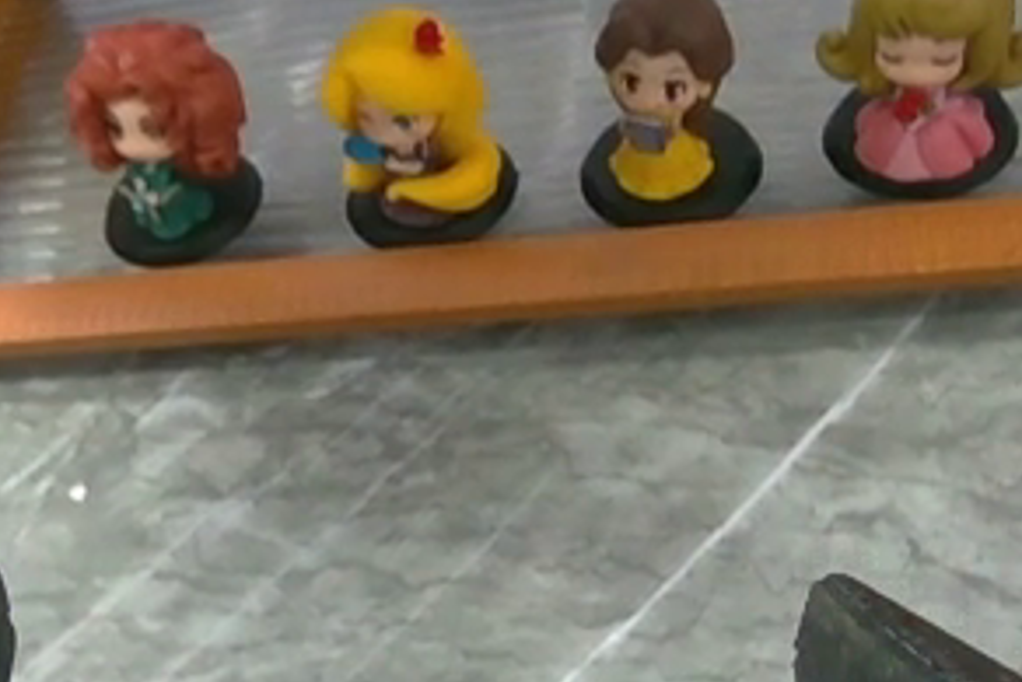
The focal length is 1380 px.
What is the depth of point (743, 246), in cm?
33.6
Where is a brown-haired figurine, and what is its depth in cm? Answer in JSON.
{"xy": [673, 162], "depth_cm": 34.3}
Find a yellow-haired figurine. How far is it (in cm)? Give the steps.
Location: (432, 180)
Opposite edges: (345, 145), (484, 112)
Size in the image = √((484 − 345)² + (145 − 112)²) = 143 px
True size ≈ 3.7 cm
Depth = focal length × true size ÷ size in the image = 1380 × 3.7 ÷ 143 = 35.7 cm
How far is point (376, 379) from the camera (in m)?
0.369
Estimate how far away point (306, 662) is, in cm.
32.4
